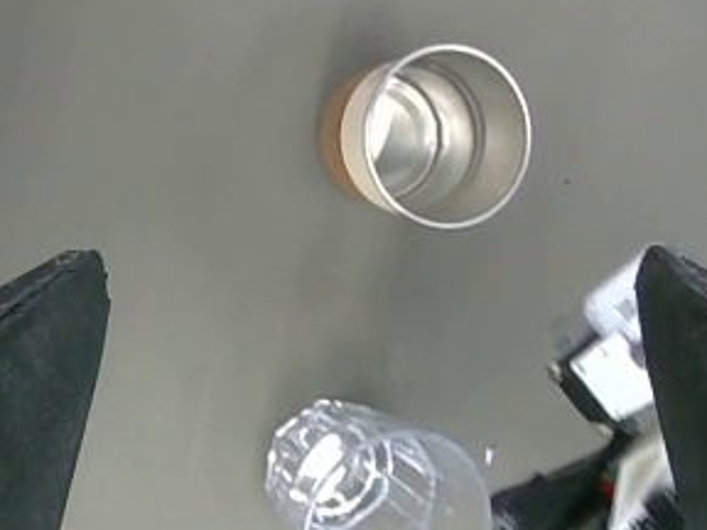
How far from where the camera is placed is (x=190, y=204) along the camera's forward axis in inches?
17.75

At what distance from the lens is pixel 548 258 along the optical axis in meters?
0.52

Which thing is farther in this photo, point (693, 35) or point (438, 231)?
point (693, 35)

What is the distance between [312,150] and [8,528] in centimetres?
36.4

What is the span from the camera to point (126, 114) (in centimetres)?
43.6

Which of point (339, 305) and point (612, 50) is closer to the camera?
point (339, 305)

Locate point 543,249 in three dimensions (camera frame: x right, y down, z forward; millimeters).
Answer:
(102, -9, 518)

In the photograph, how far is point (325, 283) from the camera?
18.83 inches

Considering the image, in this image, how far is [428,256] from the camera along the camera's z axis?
49.5 centimetres

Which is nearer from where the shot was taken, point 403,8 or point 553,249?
point 403,8

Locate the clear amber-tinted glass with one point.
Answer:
[425,136]

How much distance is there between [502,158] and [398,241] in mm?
82

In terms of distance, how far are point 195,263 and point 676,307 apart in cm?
34.5

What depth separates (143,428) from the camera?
457 millimetres

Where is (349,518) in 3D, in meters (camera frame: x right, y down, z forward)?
(-0.002, 0.125, 0.497)

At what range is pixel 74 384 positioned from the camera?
5.39 inches

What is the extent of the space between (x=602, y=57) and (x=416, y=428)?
0.22 metres

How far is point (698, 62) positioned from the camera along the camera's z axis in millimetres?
539
